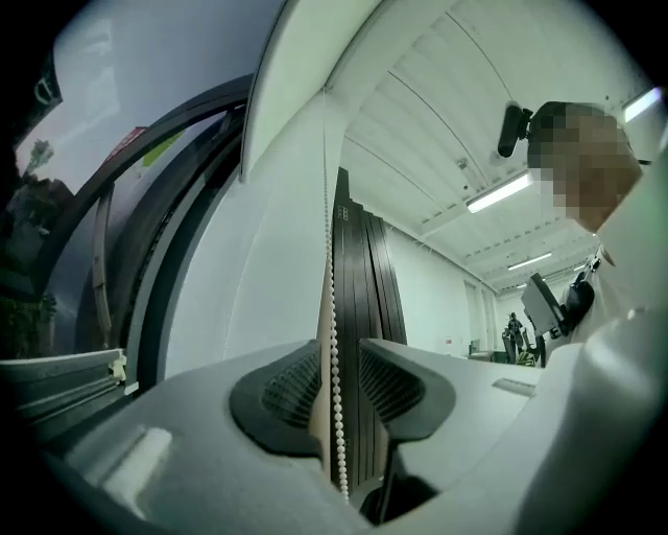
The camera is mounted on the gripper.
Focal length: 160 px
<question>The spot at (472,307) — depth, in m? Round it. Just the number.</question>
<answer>3.14</answer>
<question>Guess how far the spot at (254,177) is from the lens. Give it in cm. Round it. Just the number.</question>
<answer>32</answer>
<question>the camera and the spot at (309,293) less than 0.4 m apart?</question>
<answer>Yes</answer>
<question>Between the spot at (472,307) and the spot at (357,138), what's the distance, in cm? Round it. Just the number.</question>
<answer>435</answer>
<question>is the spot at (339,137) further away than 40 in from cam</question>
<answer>No</answer>
